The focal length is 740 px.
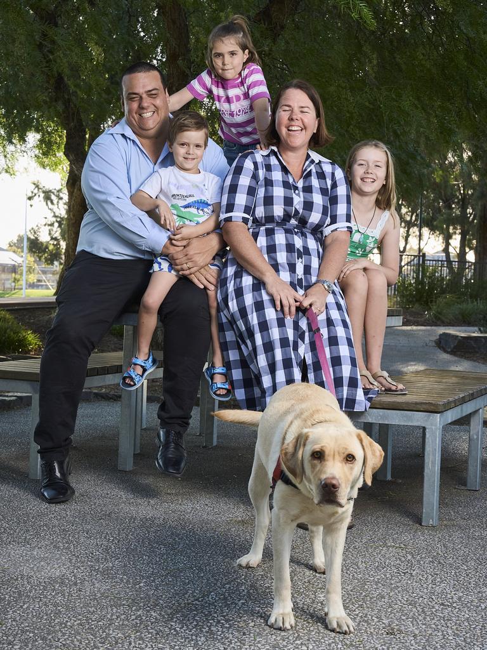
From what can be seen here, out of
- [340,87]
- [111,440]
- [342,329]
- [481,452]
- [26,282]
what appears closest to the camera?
[342,329]

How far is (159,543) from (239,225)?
5.53ft

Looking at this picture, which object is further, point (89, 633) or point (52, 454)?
point (52, 454)

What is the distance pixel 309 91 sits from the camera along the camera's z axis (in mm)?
4141

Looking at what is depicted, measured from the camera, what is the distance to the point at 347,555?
3.37m

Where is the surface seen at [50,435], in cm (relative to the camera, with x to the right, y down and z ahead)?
(-103, 59, 396)

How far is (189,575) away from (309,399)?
88 cm

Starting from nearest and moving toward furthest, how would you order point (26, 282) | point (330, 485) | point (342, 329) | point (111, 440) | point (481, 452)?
point (330, 485)
point (342, 329)
point (481, 452)
point (111, 440)
point (26, 282)

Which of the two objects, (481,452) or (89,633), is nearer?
(89,633)

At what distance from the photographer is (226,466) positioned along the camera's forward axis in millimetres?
5215

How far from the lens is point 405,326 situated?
16.2 meters

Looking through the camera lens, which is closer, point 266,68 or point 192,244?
point 192,244

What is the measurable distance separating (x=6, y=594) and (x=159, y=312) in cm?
186

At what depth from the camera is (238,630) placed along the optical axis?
255cm

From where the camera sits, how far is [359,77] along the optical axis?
735cm

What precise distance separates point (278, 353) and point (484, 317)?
45.0 feet

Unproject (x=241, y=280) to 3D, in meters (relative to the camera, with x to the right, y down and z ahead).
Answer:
(-0.01, -0.24, 3.97)

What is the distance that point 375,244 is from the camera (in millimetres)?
4574

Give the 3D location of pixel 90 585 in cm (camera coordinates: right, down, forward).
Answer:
(-60, 102, 291)

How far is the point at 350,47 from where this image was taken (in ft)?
24.2

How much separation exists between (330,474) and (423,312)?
693 inches

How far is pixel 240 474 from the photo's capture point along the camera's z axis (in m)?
4.98

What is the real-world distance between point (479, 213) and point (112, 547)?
73.9 feet
